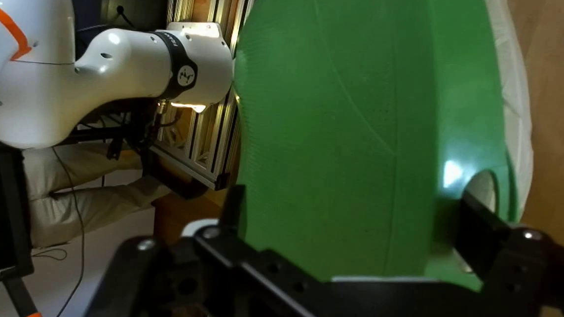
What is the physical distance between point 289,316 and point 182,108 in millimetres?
755

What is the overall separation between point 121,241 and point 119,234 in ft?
0.215

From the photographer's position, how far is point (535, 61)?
0.383 m

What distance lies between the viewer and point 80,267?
205.2cm

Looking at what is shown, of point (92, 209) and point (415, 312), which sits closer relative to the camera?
point (415, 312)

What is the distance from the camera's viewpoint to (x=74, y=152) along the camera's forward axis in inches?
55.75

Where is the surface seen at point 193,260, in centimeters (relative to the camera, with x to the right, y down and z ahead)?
(-2.8, 3.2, 11.1)

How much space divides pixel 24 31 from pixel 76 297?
6.967ft

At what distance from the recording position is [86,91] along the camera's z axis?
528mm

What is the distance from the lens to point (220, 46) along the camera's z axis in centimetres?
70.5

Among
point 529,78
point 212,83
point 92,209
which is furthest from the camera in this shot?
point 92,209

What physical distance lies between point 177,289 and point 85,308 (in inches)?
99.91

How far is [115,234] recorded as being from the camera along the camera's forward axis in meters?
2.166

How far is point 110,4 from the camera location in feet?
2.289

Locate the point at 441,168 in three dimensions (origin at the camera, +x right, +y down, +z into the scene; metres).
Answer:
(0.061, 0.004, 0.139)

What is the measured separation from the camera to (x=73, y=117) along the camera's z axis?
53.4 cm

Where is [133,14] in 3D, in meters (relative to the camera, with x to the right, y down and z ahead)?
(-0.309, -0.302, 0.753)

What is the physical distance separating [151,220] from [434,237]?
7.960 feet

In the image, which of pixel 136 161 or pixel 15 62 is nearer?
pixel 15 62

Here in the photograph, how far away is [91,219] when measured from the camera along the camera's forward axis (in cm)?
147.5

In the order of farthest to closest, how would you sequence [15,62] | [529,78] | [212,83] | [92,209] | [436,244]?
[92,209], [212,83], [15,62], [529,78], [436,244]

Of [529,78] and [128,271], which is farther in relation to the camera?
[529,78]

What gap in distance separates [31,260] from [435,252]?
849 millimetres
